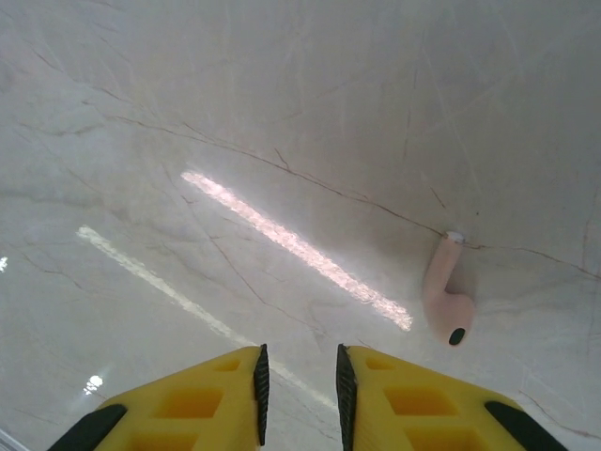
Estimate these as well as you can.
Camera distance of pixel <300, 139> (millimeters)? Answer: Around 109 millimetres
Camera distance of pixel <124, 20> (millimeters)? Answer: Around 111 millimetres
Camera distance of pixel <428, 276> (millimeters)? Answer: Around 113 millimetres
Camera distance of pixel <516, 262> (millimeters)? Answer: Around 104 millimetres
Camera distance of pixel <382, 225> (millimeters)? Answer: Around 111 millimetres
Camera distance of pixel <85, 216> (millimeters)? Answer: Around 146 millimetres
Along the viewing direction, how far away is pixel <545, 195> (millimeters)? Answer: Around 96 millimetres
